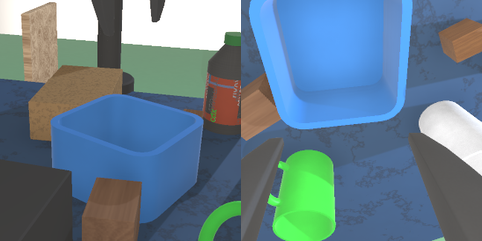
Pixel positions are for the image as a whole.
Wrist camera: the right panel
I want to know how far the block at <251, 109> is from the camera. Measure in centimetres. 23.3 centimeters
How far apart, point to point, are the cup at <474, 141> and the bin at <334, 47> (centimetres)? 18.1 centimeters
What distance is the bin at <334, 47> from the camera at (centimetres)? 25.4 centimeters
The cup at <474, 141> vs pixel <446, 125>: is the first one nearer the camera? (yes/no) yes
distance camera pixel <308, 209>
Measure in centimetres. 26.2 centimeters
What's the camera-distance offset of pixel <367, 170> beyond pixel <404, 120> (centimetres)? 5.4 centimeters
quick check: pixel <259, 41> or pixel <405, 107> closer to cam? pixel <259, 41>
Can you tell how far pixel <405, 70> is from the camera (centimetres)? 20.7 centimeters
